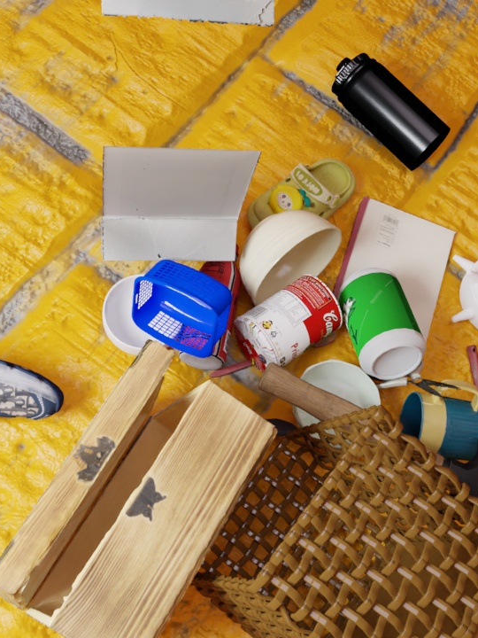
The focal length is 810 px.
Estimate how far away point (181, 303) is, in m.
0.959
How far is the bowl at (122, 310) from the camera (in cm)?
105.3
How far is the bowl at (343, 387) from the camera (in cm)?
105.7
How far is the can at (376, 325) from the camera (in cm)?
107.3
